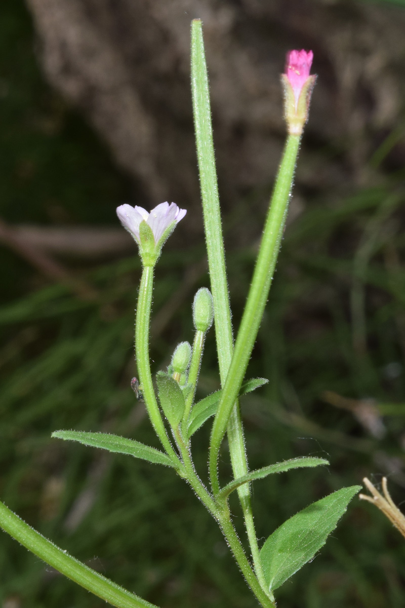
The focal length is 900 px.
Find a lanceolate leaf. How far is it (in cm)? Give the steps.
Location: (116, 445)
Edges: (55, 430), (172, 462)
Size in the image = √((172 - 55)² + (462 - 430)²) = 121 px
Actual size ≈ 1.2 cm
Distance = focal length · actual size / size in the image = 900 · 1.2 / 121 = 8.9 cm
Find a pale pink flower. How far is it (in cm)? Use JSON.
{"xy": [151, 218], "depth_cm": 9.6}
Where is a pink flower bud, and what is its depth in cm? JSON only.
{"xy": [297, 89], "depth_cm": 8.1}
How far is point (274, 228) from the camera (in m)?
0.073
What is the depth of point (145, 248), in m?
0.093
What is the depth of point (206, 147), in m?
0.087
